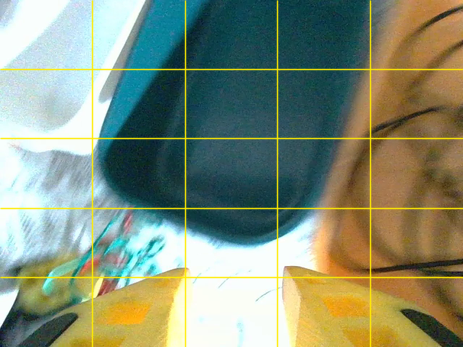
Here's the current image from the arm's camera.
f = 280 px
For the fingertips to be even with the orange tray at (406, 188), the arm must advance 102 millimeters.
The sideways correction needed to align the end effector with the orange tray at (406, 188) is 120 millimeters right.
